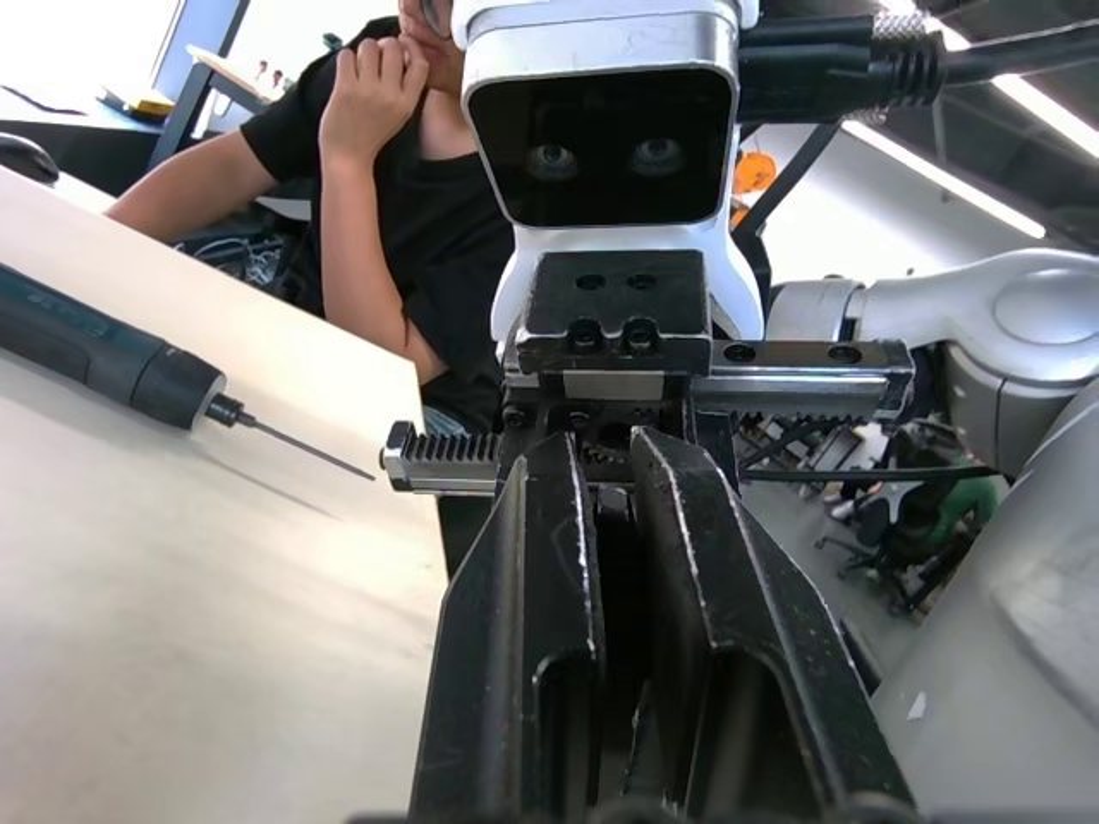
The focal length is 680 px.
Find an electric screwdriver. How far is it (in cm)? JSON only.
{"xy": [103, 352], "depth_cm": 32.3}
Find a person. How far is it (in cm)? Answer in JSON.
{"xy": [370, 191], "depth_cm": 79.7}
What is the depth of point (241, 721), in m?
0.241
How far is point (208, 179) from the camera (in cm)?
84.1
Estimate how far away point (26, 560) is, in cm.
24.1
